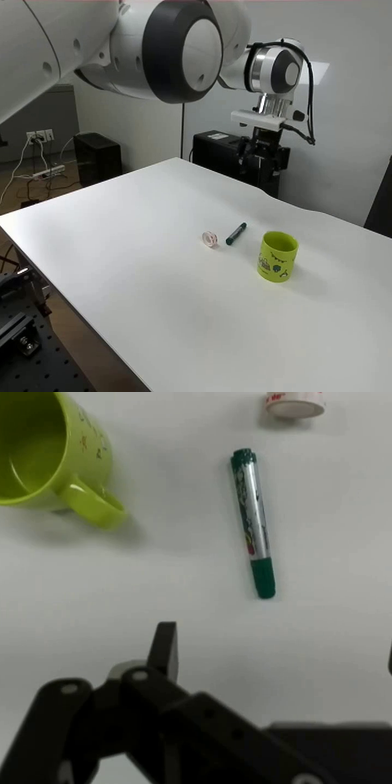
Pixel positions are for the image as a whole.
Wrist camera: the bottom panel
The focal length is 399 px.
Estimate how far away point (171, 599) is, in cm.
33.4
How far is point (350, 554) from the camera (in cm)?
32.7
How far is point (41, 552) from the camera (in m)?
0.33
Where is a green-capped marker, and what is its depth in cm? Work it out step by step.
Position in the image: (254, 523)
Opposite edges: (241, 449), (265, 599)
Size in the image = sqrt((265 - 241)**2 + (599 - 449)**2) = 152 px
Real size ~ 11.8 cm
Depth = focal length * real size / size in the image = 399 * 11.8 / 152 = 31.0 cm
